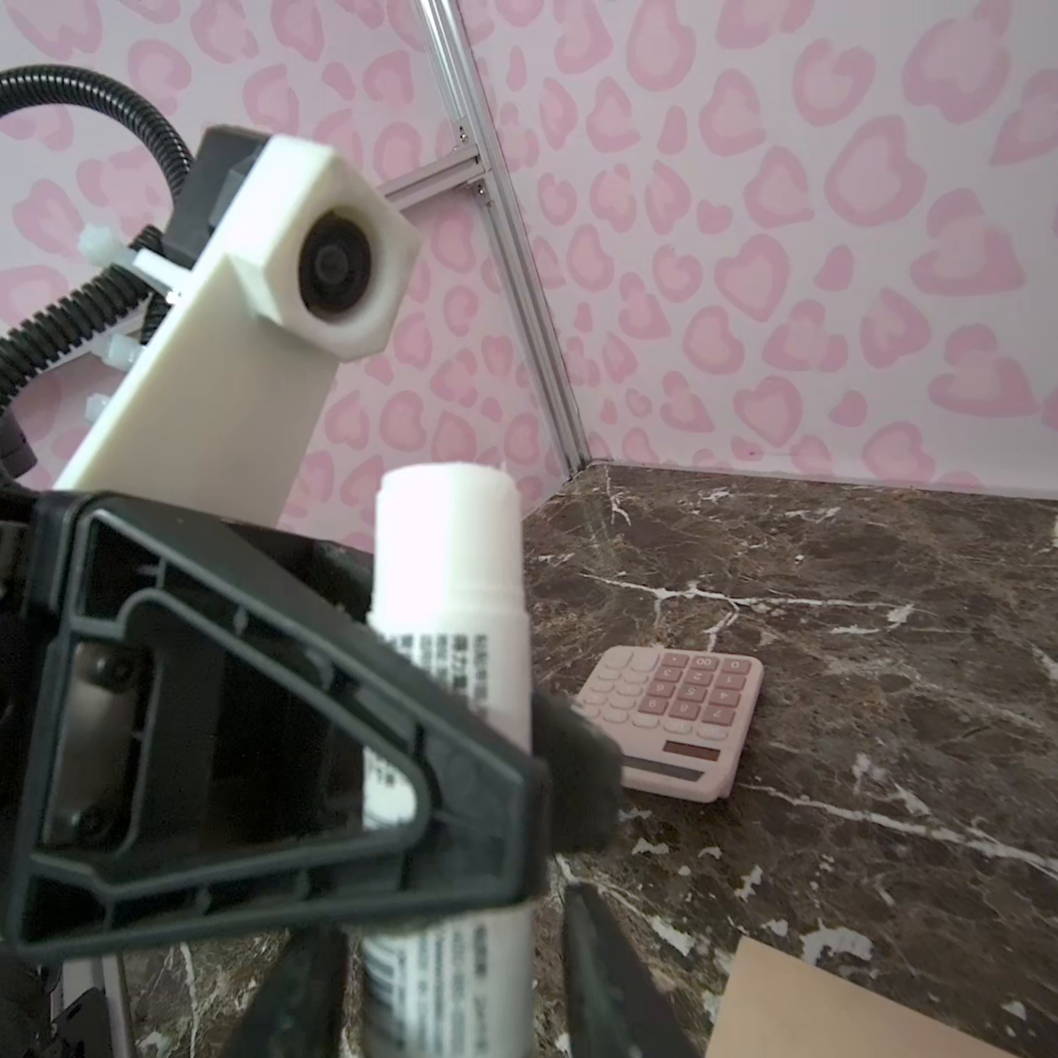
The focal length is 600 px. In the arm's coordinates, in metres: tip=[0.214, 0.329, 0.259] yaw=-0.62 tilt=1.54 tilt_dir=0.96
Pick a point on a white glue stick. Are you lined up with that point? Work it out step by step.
White glue stick: at (446, 591)
Going straight down, the gripper lands at: (442, 875)
Offset right in the image: about 0.017 m
Offset up in the image: about 0.010 m
Image right, in the arm's axes = (cos(yaw), sin(yaw)) = (cos(-0.62), sin(-0.62)) = (0.814, -0.581)
Image up, in the arm's axes = (-sin(yaw), cos(yaw)) = (0.581, 0.814)
Move = offset right * image right + offset up * image up = 0.017 * (0.814, -0.581) + 0.010 * (0.581, 0.814) = (0.020, -0.002) m
New position = tip + move = (0.214, 0.329) + (0.020, -0.002) = (0.234, 0.327) m
Distance to move = sqrt(0.020^2 + (-0.002)^2) = 0.02010 m
Lined up (within 0.02 m)? 0.02010 >= 0.02, so no
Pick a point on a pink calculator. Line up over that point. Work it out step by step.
Pink calculator: at (673, 720)
Going straight down, the gripper lands at: (442, 875)
Offset right in the image: about 0.060 m
Offset up in the image: about 0.233 m
Image right, in the arm's axes = (cos(yaw), sin(yaw)) = (cos(-0.62), sin(-0.62)) = (0.814, -0.581)
Image up, in the arm's axes = (-sin(yaw), cos(yaw)) = (0.581, 0.814)
Move = offset right * image right + offset up * image up = 0.060 * (0.814, -0.581) + 0.233 * (0.581, 0.814) = (0.184, 0.155) m
New position = tip + move = (0.214, 0.329) + (0.184, 0.155) = (0.398, 0.484) m
Distance to move = sqrt(0.184^2 + 0.155^2) = 0.241 m
Already lined up (within 0.02 m)? 0.241 >= 0.02, so no
